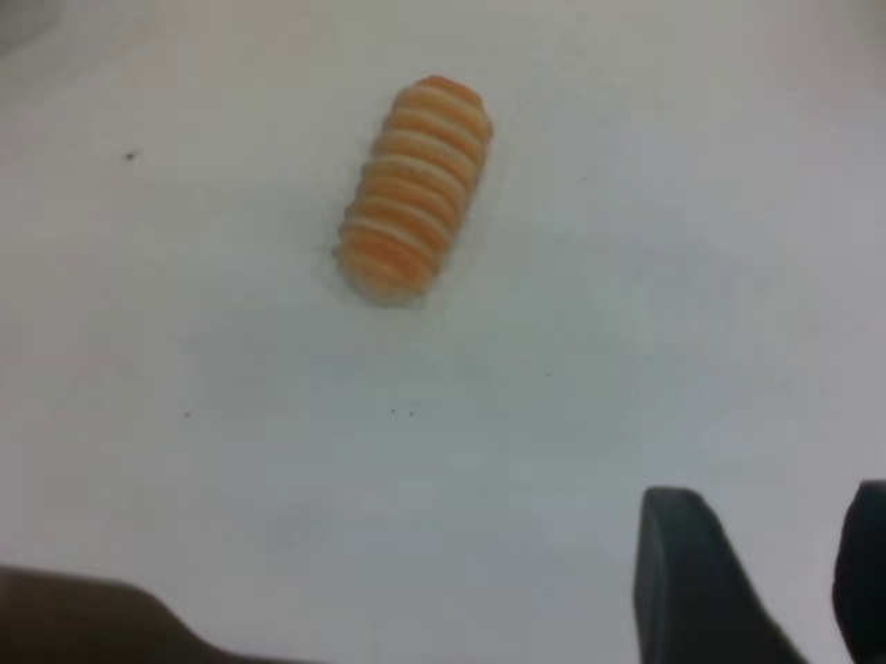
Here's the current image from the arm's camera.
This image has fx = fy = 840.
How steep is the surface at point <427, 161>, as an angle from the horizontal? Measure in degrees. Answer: 9
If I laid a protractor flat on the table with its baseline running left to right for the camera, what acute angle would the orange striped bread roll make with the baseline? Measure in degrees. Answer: 71
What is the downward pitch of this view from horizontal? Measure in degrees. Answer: 64
